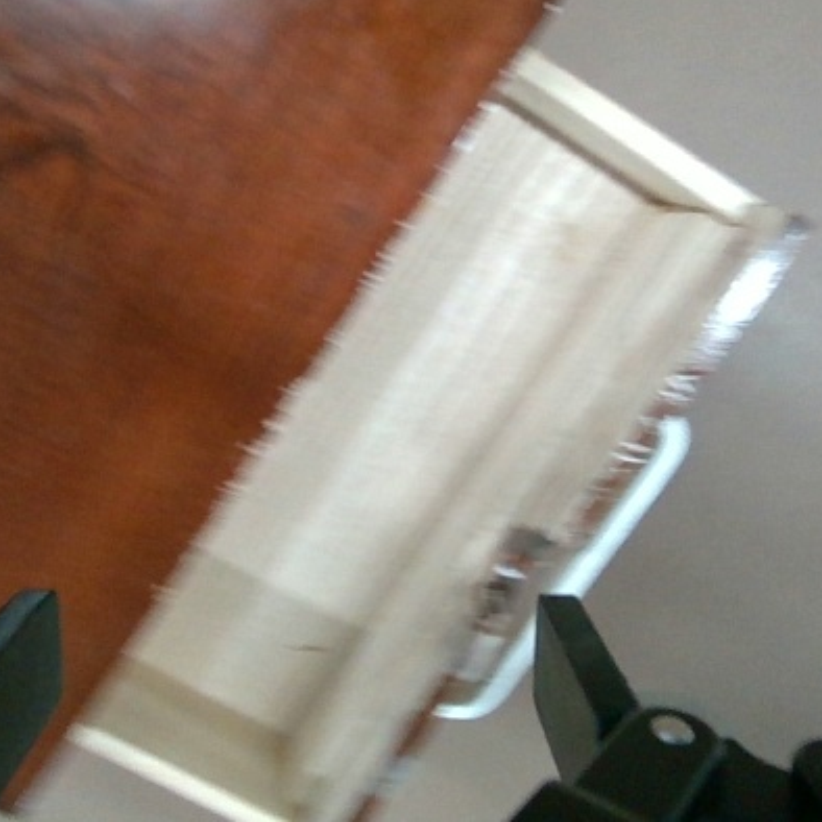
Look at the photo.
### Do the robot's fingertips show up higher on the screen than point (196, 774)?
Yes.

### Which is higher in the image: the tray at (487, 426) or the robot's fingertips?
The tray at (487, 426).

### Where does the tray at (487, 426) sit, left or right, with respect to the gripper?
Right.

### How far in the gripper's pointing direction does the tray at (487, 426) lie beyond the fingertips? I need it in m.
0.193 m.

